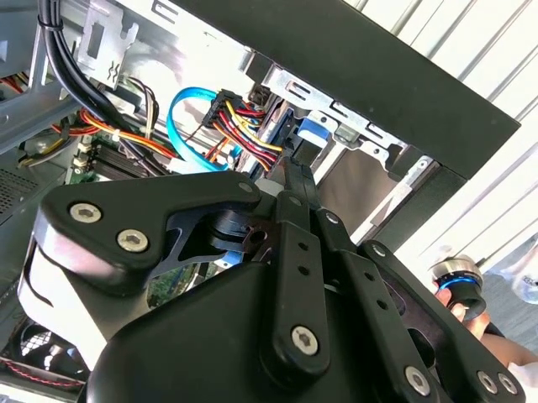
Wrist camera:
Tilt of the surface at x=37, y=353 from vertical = 5 deg
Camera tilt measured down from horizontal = 60 deg
